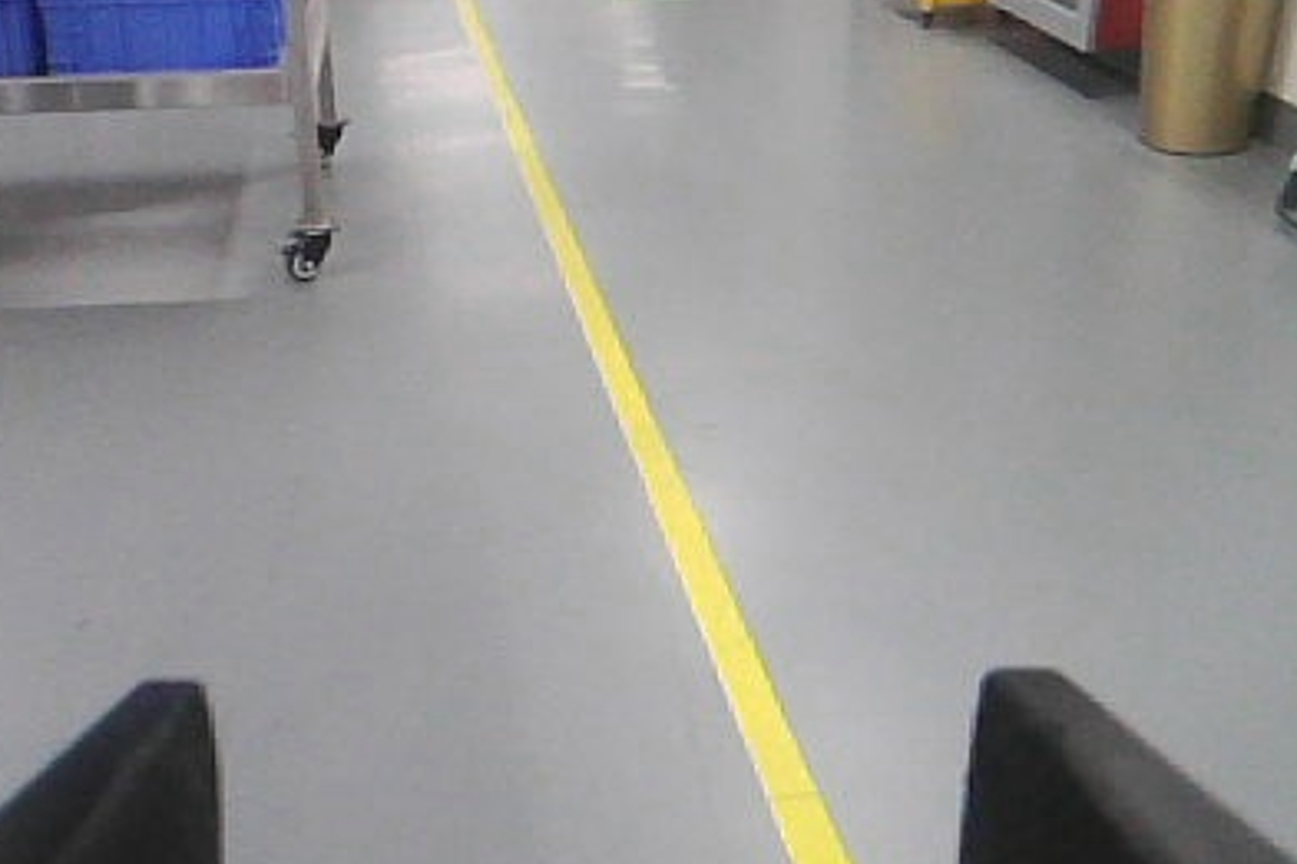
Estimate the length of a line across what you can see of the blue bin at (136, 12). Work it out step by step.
Actual span ≈ 41.3 cm
Opposite edges: (41, 16), (283, 7)
Span in the image = √((283 - 41)² + (16 - 7)²) = 242 px
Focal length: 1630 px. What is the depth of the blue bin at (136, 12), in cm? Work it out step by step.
Distance = focal length · actual span / span in the image = 1630 · 41.3 / 242 = 278.2 cm
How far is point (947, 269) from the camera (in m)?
3.056
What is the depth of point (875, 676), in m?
1.869
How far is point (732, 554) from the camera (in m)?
2.113
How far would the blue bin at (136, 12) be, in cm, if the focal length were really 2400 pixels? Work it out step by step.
Distance = focal length · actual span / span in the image = 2400 · 41.3 / 242 = 409.6 cm
